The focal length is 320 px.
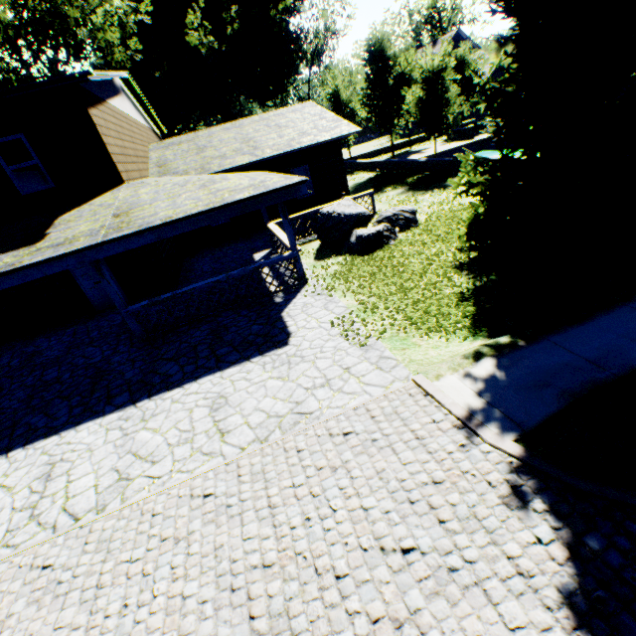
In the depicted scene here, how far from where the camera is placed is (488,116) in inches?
313

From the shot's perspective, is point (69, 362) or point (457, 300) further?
point (69, 362)

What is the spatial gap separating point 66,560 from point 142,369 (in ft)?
14.3

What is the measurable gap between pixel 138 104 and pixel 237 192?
64.1ft

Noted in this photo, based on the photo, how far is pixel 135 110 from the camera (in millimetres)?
19031

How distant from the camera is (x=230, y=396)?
616 centimetres

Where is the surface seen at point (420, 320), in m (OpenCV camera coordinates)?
(2.16, 0.05, 6.68)

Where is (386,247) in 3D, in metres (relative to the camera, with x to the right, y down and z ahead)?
(2.31, -2.38, 10.80)

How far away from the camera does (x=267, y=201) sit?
8055 millimetres

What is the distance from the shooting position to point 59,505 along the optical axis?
491 cm

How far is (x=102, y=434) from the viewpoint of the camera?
610 centimetres

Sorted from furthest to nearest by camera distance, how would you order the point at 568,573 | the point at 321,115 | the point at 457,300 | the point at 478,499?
the point at 321,115 → the point at 457,300 → the point at 478,499 → the point at 568,573

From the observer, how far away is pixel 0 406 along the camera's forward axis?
800cm

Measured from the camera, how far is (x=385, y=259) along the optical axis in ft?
32.5

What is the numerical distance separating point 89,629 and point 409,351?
5.57m

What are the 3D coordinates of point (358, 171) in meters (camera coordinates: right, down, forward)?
(3.70, -13.48, 29.25)

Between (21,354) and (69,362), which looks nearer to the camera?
(69,362)

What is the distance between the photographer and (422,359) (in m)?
5.72

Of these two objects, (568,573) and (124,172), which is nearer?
(568,573)

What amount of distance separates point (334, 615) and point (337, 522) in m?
0.81

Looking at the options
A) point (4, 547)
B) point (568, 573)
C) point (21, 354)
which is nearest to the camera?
point (568, 573)

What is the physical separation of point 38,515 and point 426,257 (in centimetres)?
985

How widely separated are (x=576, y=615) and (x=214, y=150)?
65.0ft
